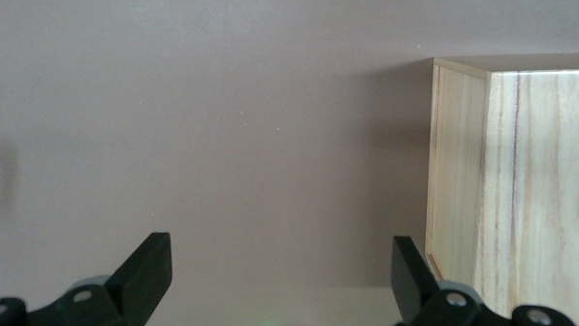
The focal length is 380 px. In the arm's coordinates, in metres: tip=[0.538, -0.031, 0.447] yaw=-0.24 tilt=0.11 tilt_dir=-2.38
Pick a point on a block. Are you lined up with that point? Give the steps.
Block: pixel (519, 228)
Spot straight below the gripper: (315, 104)
Gap right in the image: about 0.234 m
Gap up in the image: about -0.111 m
Image right, in the arm's axes = (cos(yaw), sin(yaw)) = (cos(-0.24), sin(-0.24)) = (0.971, -0.238)
Image up, in the arm's axes = (-sin(yaw), cos(yaw)) = (0.238, 0.971)
Move = gap right * image right + gap up * image up = 0.234 * (0.971, -0.238) + (-0.111) * (0.238, 0.971) = (0.201, -0.163) m
Target = tip + move = (0.538, -0.031) + (0.201, -0.163) = (0.739, -0.194) m
Length of the move = sqrt(0.201^2 + (-0.163)^2) = 0.259 m
Lined up (within 0.02 m)? 0.259 >= 0.02, so no
